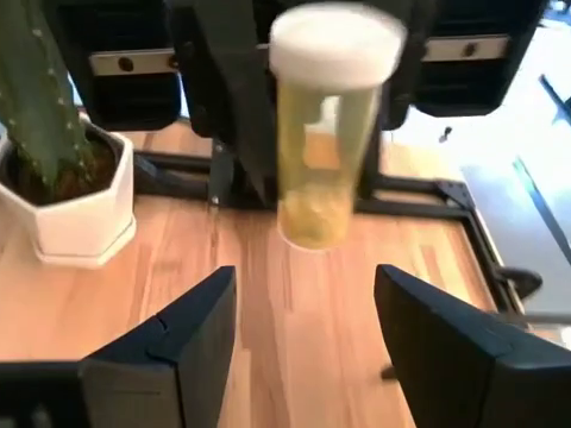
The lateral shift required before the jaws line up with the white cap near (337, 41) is 1 millimeter to the right.
